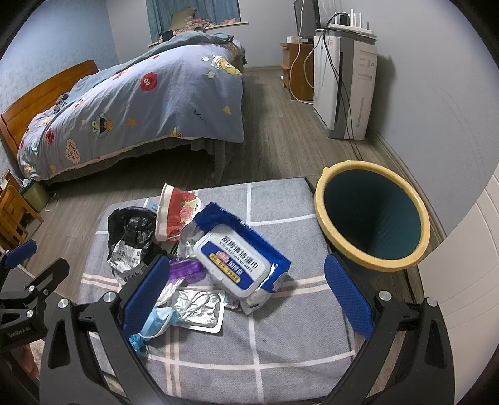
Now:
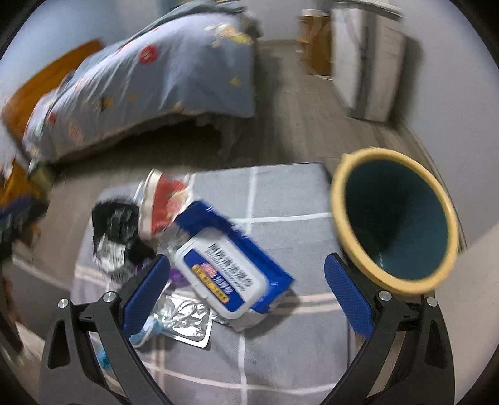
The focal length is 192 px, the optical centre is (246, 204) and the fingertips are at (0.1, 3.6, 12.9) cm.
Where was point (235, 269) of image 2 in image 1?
[244, 254]
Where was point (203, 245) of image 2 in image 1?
[217, 238]
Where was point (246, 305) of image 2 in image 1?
[255, 284]
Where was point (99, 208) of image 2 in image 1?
[115, 214]
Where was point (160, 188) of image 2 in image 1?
[174, 197]
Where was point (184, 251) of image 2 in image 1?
[202, 243]
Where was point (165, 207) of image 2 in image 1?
[179, 213]
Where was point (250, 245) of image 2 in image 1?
[255, 235]
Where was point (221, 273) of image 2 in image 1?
[233, 259]
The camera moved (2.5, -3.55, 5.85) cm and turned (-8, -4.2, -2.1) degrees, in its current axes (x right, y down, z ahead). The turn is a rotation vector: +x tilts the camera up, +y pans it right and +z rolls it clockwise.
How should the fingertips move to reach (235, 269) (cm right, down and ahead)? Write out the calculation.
In image 1: (244, 254)
Lens distortion: small
With the camera's turn undone = (244, 254) rotated by (8, 4.2, 2.1) degrees = (257, 226)
Parallax in y = 226 - 269 = -43 px
Pixels from centre = 226 - 204 = 22 px
Depth = (focal length · move down - pixels from centre · move ahead) / parallax = (192 · (-3.55) - 22 · 5.85) / (-43) = (-681.6 - 128.7) / (-43) = -810.3 / (-43) = 18.8 cm
Right of the camera ≈ -1.2 cm
Down from the camera ≈ 6.7 cm
Offset = (right, down, depth) - fingertips = (-1.2, 6.7, 18.8) - (0.1, 3.6, 12.9) = (-1.3, 3.1, 5.9) cm
Between the fingers? no
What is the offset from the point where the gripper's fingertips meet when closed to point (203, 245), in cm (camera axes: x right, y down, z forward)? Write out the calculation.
In image 1: (217, 238)
Lens distortion: small
With the camera's turn undone = (217, 238) rotated by (8, 4.2, 2.1) degrees = (231, 210)
Parallax in y = 210 - 245 = -35 px
Pixels from centre = 210 - 204 = 6 px
Depth = (focal length · move down - pixels from centre · move ahead) / parallax = (192 · (-3.55) - 6 · 5.85) / (-35) = (-681.6 - 35.1) / (-35) = -716.7 / (-35) = 20.5 cm
Right of the camera ≈ -4.8 cm
Down from the camera ≈ 4.6 cm
Offset = (right, down, depth) - fingertips = (-4.8, 4.6, 20.5) - (0.1, 3.6, 12.9) = (-4.9, 1.0, 7.6) cm
Between the fingers? no
